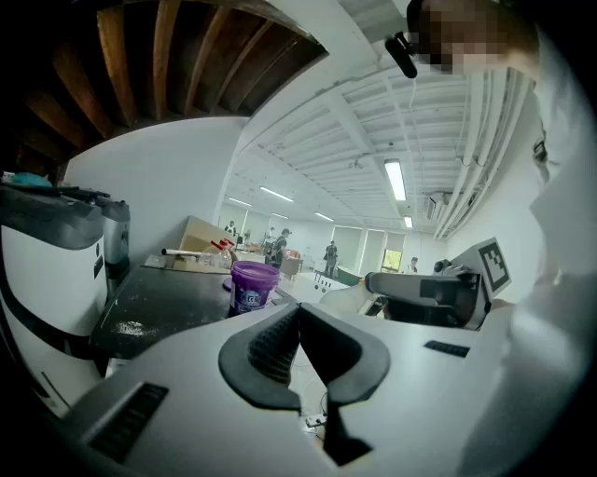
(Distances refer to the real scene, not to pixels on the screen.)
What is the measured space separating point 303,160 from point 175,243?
2464mm

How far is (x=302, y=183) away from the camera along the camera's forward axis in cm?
347.1

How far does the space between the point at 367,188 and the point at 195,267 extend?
336.3 cm

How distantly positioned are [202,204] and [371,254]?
14.528ft

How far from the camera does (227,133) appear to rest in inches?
53.07

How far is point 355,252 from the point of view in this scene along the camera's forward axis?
4145mm

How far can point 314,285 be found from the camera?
3114 millimetres

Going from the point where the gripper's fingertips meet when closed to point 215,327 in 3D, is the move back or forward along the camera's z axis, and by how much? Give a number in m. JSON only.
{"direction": "back", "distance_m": 0.044}

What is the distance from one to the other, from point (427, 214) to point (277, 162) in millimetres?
3705

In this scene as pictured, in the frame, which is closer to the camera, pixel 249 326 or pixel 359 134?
pixel 249 326

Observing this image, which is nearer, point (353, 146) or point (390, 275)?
point (390, 275)

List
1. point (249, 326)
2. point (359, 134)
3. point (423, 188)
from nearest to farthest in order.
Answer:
point (249, 326) → point (359, 134) → point (423, 188)

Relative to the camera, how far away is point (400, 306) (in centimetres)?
14.1

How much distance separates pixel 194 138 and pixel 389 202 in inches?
161.07

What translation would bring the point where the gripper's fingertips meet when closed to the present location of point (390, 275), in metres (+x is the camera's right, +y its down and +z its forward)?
(0.098, -0.009, 0.030)

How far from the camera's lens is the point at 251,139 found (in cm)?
173.8

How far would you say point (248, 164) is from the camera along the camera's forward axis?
3065mm

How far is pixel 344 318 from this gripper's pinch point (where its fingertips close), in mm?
38

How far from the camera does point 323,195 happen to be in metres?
3.873

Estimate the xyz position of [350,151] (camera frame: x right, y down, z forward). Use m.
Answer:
(0.810, -1.303, 1.897)

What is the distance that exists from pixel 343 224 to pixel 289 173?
98.05 inches

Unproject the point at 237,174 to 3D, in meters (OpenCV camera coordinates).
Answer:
(-1.773, -1.829, 3.807)

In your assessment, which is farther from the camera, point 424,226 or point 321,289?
point 424,226

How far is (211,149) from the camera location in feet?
4.188

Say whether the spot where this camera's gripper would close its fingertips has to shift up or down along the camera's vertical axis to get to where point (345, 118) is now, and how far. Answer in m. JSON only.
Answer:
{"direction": "up", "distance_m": 1.250}

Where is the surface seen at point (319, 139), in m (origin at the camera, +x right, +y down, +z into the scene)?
(0.327, -1.436, 1.832)

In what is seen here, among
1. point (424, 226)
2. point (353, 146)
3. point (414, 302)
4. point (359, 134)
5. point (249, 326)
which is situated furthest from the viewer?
point (424, 226)
